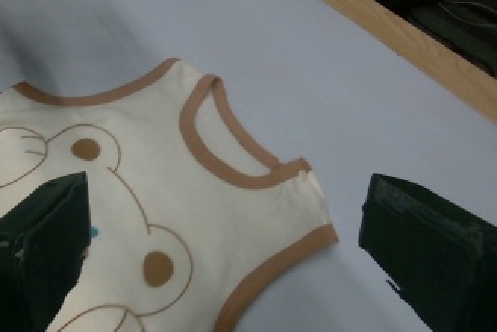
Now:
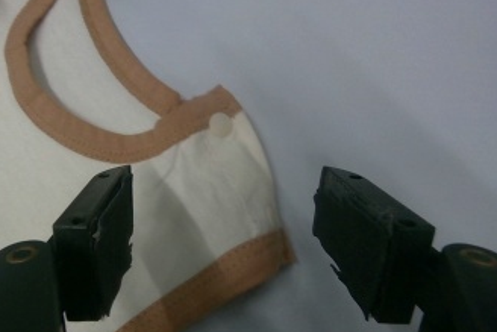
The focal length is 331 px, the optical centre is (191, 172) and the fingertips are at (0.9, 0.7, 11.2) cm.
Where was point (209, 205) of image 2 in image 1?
[301, 211]
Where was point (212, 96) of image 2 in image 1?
[298, 161]
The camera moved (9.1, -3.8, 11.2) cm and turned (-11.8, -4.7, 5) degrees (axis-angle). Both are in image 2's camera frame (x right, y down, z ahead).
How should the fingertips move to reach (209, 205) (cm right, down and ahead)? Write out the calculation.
In image 1: (301, 211)
Lens distortion: small
With the camera's turn undone = (301, 211) rotated by (11.8, 4.7, -5) degrees = (332, 131)
Disparity in x = 332 - 209 = 123 px
Pixels from centre = 332 - 191 = 141 px
Depth = (focal length × move right - pixels from centre × move ahead) / disparity = (331 × 9.1 - 141 × 11.2) / 123 = (3012.1 - 1579.2) / 123 = 1432.9 / 123 = 11.6 cm
Right of the camera = (x - centre x) × depth / focal length = (209 - 191) × 11.6 / 331 = 0.6 cm
Down from the camera = (y - centre y) × depth / focal length = (205 - 172) × 11.6 / 331 = 1.2 cm
From the fingertips = (right, down, depth) - fingertips = (0.6, 1.2, 11.6) - (0.9, 0.7, 11.2) = (-0.3, 0.5, 0.4) cm
If I closed now, would that point be between the fingertips? yes
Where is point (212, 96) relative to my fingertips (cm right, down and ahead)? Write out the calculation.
In image 1: (298, 161)
Lens distortion: small
With the camera's turn undone = (298, 161) rotated by (11.8, 4.7, -5) degrees = (328, 79)
Disparity in x = 328 - 212 = 116 px
Pixels from centre = 328 - 191 = 137 px
Depth = (focal length × move right - pixels from centre × move ahead) / disparity = (331 × 9.1 - 137 × 11.2) / 116 = (3012.1 - 1534.4) / 116 = 1477.7 / 116 = 12.7 cm
Right of the camera = (x - centre x) × depth / focal length = (212 - 191) × 12.7 / 331 = 0.8 cm
Down from the camera = (y - centre y) × depth / focal length = (96 - 172) × 12.7 / 331 = -2.9 cm
From the fingertips = (right, down, depth) - fingertips = (0.8, -2.9, 12.7) - (0.9, 0.7, 11.2) = (-0.1, -3.6, 1.5) cm
If I closed now, would that point be between the fingertips? no
